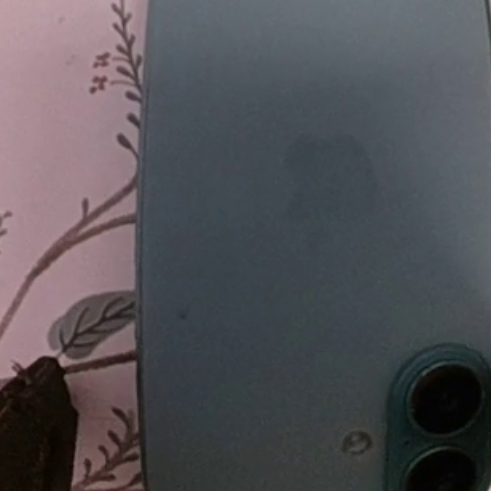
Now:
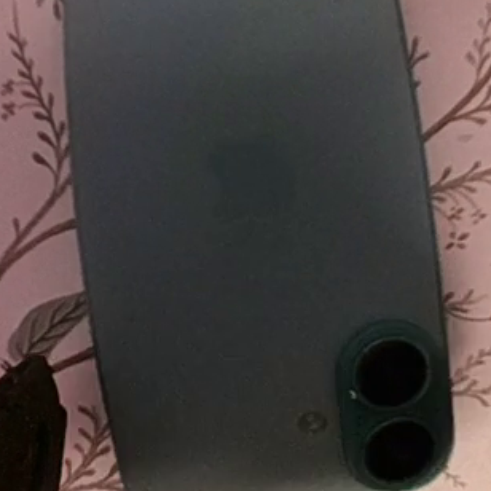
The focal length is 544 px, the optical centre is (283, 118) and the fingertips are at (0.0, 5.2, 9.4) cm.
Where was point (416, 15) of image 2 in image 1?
out of view
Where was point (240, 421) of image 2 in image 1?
[285, 436]
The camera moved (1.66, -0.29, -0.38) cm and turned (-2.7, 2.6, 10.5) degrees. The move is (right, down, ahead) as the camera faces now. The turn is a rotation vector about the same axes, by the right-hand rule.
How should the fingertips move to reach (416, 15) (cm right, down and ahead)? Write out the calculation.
Match in image 1: out of view, so can't triangulate
Depth: about 11.9 cm
Right of the camera = (x - centre x) * depth / focal length = (416 - 283) * 11.9 / 544 = 2.9 cm
Down from the camera = (y - centre y) * depth / focal length = (15 - 118) * 11.9 / 544 = -2.3 cm
From the fingertips = (right, down, depth) - fingertips = (2.9, -2.3, 11.9) - (0.0, 5.2, 9.4) = (2.9, -7.5, 2.5) cm
Between the fingers? no
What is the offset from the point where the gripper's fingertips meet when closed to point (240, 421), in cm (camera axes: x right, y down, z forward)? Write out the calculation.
Match in image 1: (285, 436)
Lens distortion: too large to triangulate
Depth: about 10.0 cm
Right of the camera: about -0.9 cm
Down from the camera: about 6.2 cm
From the fingertips = (right, down, depth) - fingertips = (-0.9, 6.2, 10.0) - (0.0, 5.2, 9.4) = (-0.9, 1.0, 0.6) cm
Between the fingers? maybe
